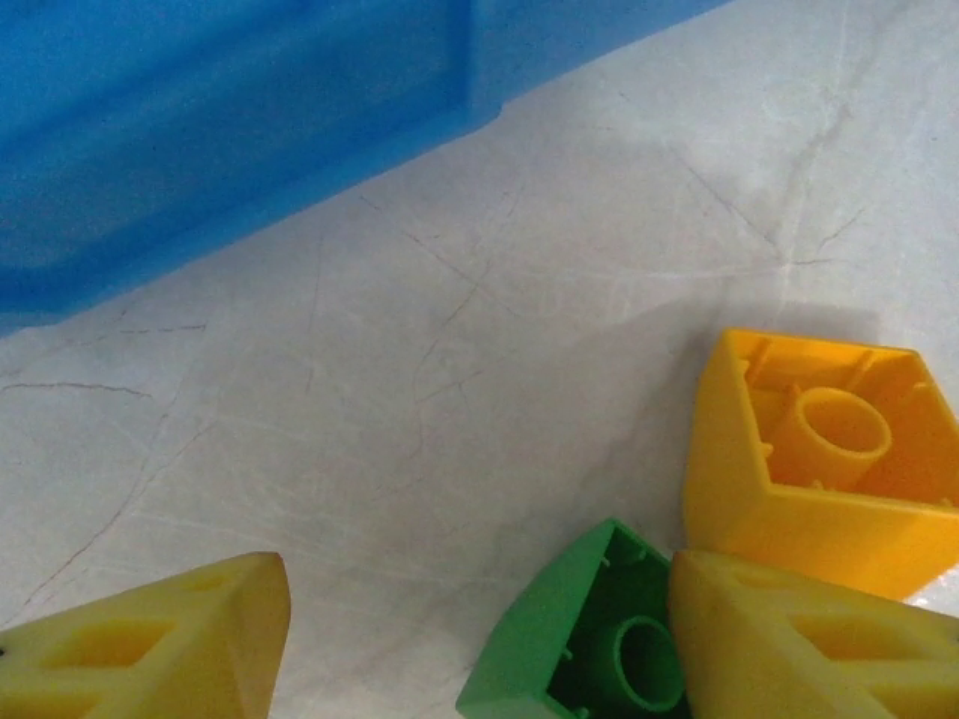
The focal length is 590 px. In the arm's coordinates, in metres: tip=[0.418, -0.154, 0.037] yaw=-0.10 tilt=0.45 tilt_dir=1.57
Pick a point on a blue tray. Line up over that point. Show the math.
Blue tray: pixel (168, 126)
Going straight down, the gripper lands at: (479, 552)
Gap right in the image ≈ -0.030 m
Gap up in the image ≈ 0.061 m
Image right, in the arm's axes = (cos(yaw), sin(yaw)) = (cos(-0.10), sin(-0.10)) = (0.995, -0.100)
Image up, in the arm's axes = (-sin(yaw), cos(yaw)) = (0.100, 0.995)
Move = gap right * image right + gap up * image up = -0.030 * (0.995, -0.100) + 0.061 * (0.100, 0.995) = (-0.024, 0.064) m
Goal = tip + move = (0.418, -0.154) + (-0.024, 0.064) = (0.394, -0.090) m
Length of the move = sqrt((-0.024)^2 + 0.064^2) = 0.068 m
Lined up before the move (within 0.02 m)? 0.068 >= 0.02, so no
